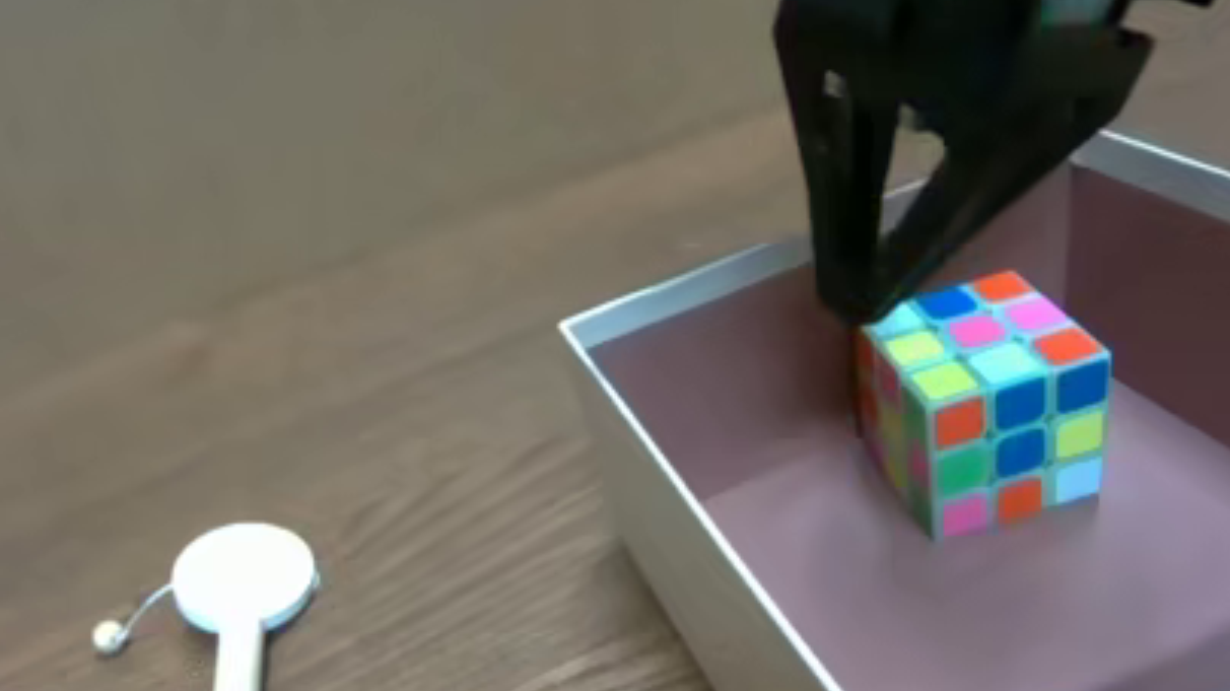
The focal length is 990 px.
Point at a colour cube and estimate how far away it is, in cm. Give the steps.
Position in the image: (984, 372)
Edge pixels: (867, 437), (1110, 368)
Span in the image = √((1110 − 867)² + (437 − 368)²) = 253 px
Actual span ≈ 7.7 cm
Depth = focal length × actual span / span in the image = 990 × 7.7 / 253 = 30.1 cm
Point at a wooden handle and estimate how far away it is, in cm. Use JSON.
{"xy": [238, 634], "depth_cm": 33.3}
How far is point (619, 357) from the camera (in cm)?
31.0
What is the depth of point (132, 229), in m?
0.556
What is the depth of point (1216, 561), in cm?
27.9
